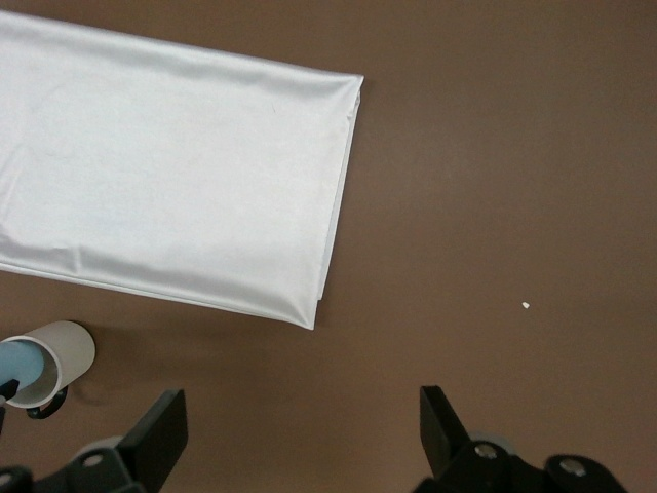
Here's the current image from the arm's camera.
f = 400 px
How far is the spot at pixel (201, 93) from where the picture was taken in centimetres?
Approx. 53.9cm

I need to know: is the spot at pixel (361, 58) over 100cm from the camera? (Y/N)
N

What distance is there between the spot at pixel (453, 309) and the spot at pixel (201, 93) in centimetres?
Approx. 46.0cm

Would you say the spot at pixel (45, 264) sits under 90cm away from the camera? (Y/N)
Y

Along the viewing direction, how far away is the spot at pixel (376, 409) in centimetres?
Approx. 58.0cm

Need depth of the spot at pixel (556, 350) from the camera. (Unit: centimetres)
Approx. 56.7cm

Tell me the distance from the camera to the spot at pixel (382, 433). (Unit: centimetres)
Approx. 58.4cm

